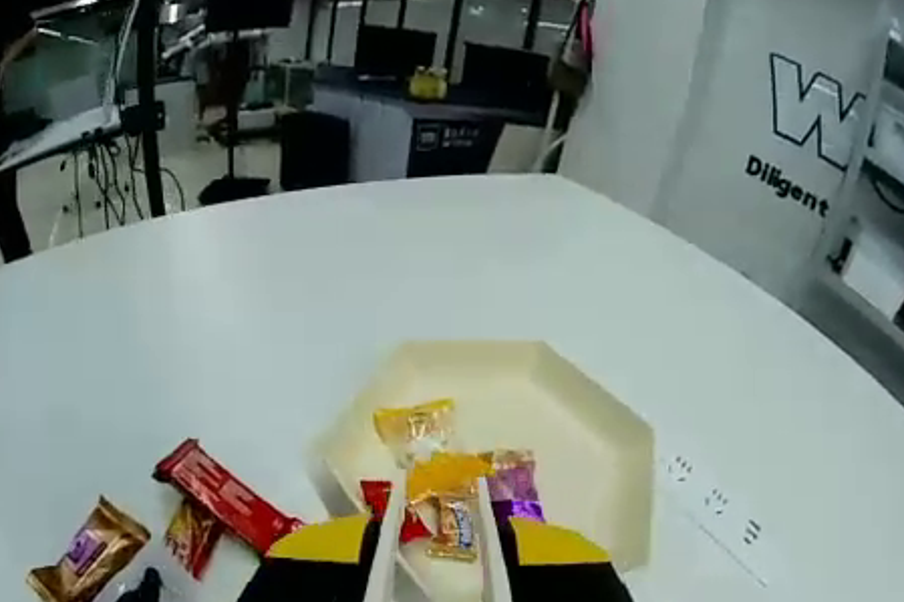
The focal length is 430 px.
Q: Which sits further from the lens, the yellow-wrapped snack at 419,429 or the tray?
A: The farther one is the tray.
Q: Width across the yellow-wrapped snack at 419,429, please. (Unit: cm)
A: I'd put it at 4.4 cm.
